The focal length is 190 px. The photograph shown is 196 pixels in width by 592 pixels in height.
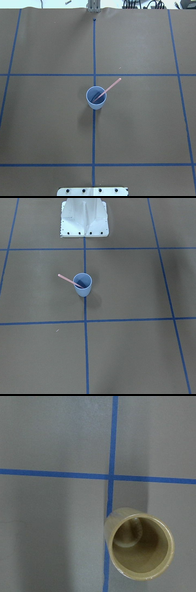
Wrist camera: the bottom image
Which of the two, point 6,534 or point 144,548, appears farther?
point 6,534

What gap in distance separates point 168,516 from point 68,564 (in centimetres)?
21.1

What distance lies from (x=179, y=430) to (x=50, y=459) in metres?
0.252

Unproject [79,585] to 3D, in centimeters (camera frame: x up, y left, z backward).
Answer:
(-17.2, 3.5, -35.7)

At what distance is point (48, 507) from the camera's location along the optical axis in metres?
0.354

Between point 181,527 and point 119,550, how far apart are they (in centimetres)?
13.3

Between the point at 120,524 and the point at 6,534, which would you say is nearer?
the point at 120,524

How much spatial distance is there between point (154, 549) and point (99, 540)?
0.114 metres

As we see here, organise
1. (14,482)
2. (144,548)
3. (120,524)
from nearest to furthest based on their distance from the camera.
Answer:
(120,524) → (144,548) → (14,482)

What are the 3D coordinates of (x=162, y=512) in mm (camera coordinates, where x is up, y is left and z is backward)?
(-36, -125, -360)

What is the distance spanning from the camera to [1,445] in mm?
351

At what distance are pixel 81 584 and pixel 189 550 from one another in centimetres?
21.9

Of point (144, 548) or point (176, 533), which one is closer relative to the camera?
point (144, 548)

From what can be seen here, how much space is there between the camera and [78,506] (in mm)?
356

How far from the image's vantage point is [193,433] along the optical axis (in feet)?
1.180

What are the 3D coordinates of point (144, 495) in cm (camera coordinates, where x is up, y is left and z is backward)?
(-0.2, -8.9, -35.8)

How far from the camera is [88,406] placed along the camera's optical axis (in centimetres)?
35.5

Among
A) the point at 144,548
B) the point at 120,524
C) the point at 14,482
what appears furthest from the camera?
the point at 14,482

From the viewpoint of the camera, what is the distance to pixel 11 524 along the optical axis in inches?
13.88

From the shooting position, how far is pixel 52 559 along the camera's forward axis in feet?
1.165

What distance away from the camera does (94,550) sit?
1.172ft

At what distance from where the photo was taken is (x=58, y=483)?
0.354m

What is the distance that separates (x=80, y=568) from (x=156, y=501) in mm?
192
